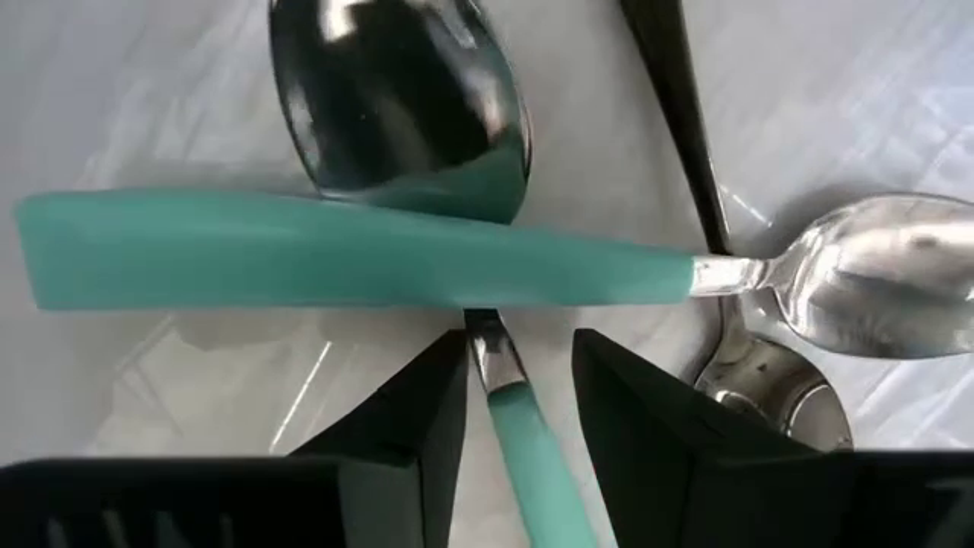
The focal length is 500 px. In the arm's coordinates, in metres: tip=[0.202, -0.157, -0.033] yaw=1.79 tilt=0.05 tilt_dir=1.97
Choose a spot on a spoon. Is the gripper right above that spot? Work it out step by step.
Spoon: pixel (758, 378)
Where the gripper would land: (534, 358)
Gap right in the image ≈ 0.044 m
Gap up in the image ≈ 0.000 m
Image right, in the arm's axes = (cos(yaw), sin(yaw)) = (cos(1.79), sin(1.79)) = (-0.217, 0.976)
Image up, in the arm's axes = (-sin(yaw), cos(yaw)) = (-0.976, -0.217)
Move = gap right × image right + gap up × image up = 0.044 × (-0.217, 0.976) + 0.000 × (-0.976, -0.217) = (-0.010, 0.043) m
Goal = tip + move = (0.202, -0.157) + (-0.010, 0.043) = (0.192, -0.114) m
Distance to move = √((-0.010)² + 0.043²) = 0.044 m
Lined up (within 0.02 m)? 0.044 ≥ 0.02, so no
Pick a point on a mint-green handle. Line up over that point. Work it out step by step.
Mint-green handle: pixel (140, 248)
Where the gripper would land: (534, 358)
Gap right in the image ≈ -0.056 m
Gap up in the image ≈ 0.036 m
Image right, in the arm's axes = (cos(yaw), sin(yaw)) = (cos(1.79), sin(1.79)) = (-0.217, 0.976)
Image up, in the arm's axes = (-sin(yaw), cos(yaw)) = (-0.976, -0.217)
Move = gap right × image right + gap up × image up = -0.056 × (-0.217, 0.976) + 0.036 × (-0.976, -0.217) = (-0.023, -0.062) m
Goal = tip + move = (0.202, -0.157) + (-0.023, -0.062) = (0.179, -0.219) m
Distance to move = √((-0.023)² + (-0.062)²) = 0.066 m
Lined up to begin with (within 0.02 m)? 0.066 ≥ 0.02, so no
